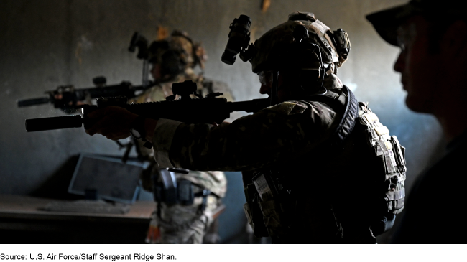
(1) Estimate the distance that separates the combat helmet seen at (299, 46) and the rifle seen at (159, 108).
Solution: 44 centimeters or so.
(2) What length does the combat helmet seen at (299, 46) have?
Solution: Roughly 32 centimeters at its longest.
